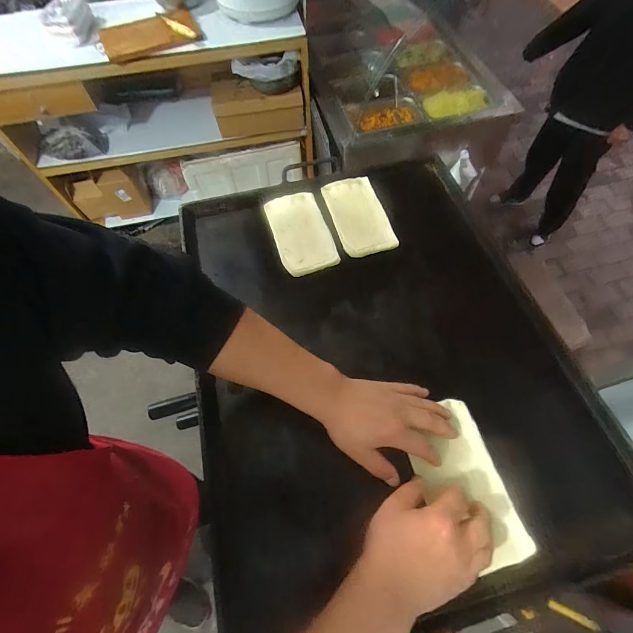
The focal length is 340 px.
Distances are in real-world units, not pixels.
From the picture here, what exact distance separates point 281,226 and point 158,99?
124.5 centimetres

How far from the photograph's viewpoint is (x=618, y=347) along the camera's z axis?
6.390 ft

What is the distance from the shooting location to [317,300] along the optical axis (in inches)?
21.26

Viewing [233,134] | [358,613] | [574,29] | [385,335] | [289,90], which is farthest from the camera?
[574,29]

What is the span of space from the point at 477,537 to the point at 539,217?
229.2 cm

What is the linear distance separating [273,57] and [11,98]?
2.700 feet

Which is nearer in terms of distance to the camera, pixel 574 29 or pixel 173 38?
pixel 173 38

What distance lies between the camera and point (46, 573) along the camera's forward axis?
0.830 ft

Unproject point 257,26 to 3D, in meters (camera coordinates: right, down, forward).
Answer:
(-0.193, -0.940, 1.093)

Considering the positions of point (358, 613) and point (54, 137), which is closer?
point (358, 613)

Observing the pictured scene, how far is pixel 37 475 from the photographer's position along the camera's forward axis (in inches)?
9.71

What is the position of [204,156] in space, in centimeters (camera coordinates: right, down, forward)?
(-46.8, -66.7, 140.7)

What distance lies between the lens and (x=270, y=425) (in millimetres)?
455

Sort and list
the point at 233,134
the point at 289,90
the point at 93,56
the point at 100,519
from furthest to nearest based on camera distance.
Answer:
the point at 233,134
the point at 289,90
the point at 93,56
the point at 100,519

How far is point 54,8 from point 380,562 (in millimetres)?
1526

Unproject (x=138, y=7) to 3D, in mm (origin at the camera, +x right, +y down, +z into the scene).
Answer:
(-574, -993, 1083)

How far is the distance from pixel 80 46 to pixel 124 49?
15.7 cm

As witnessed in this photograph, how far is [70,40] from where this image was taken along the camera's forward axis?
1.018m

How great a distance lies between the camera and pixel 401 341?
0.506 m

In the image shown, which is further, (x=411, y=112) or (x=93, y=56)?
(x=411, y=112)

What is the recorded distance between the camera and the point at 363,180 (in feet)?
2.057

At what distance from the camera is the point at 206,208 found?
2.040 ft
